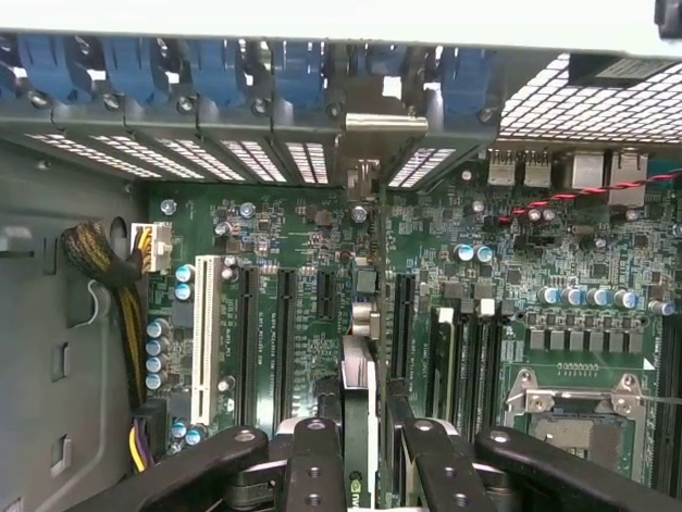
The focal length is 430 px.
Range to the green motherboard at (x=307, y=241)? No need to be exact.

Approximately 23 centimeters

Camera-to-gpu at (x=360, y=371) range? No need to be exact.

Approximately 14 centimeters

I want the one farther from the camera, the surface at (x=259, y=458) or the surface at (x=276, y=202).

The surface at (x=276, y=202)

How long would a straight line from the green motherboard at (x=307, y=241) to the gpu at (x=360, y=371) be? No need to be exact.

Approximately 10 centimeters

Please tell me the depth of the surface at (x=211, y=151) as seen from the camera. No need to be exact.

Approximately 15 centimeters

